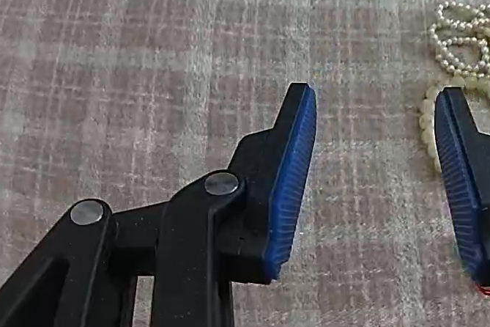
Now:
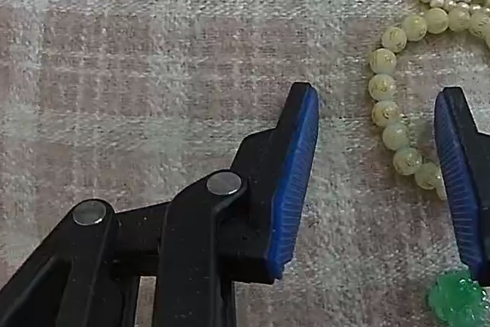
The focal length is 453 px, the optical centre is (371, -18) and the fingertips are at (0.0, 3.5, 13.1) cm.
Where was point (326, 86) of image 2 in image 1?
[394, 121]
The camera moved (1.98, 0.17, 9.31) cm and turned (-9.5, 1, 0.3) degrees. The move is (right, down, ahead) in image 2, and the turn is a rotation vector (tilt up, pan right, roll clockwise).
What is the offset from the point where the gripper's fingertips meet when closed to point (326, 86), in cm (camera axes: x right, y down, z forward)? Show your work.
Same point in image 1: (394, 121)
Lens distortion: small
Without the rotation = (394, 121) rotated by (9.5, -1, -0.3) degrees = (386, 42)
Disparity in x = 386 − 326 = 60 px
Pixels from centre = 386 − 371 = 15 px
Depth = (focal length × move right − pixels from centre × move ahead) / disparity = (453 × 1.98 − 15 × 9.31) / 60 = (896.94 − 139.65) / 60 = 757.29 / 60 = 12.6 cm
Right of the camera = (x − centre x) × depth / focal length = (326 − 371) × 12.6 / 453 = -1.3 cm
Down from the camera = (y − centre y) × depth / focal length = (86 − (-18)) × 12.6 / 453 = 2.9 cm
Offset = (right, down, depth) − fingertips = (-1.3, 2.9, 12.6) − (0.0, 3.5, 13.1) = (-1.3, -0.6, -0.5) cm
Between the fingers? yes
